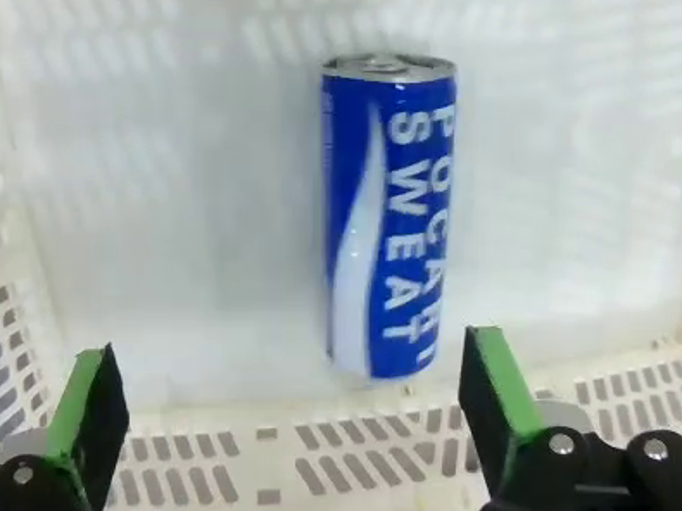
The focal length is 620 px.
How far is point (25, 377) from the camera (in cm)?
26.8
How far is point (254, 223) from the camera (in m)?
0.286
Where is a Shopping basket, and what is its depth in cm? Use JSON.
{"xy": [135, 75], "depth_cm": 26.0}
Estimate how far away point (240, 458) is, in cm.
28.6
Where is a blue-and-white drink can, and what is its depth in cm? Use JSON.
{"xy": [391, 216], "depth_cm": 23.7}
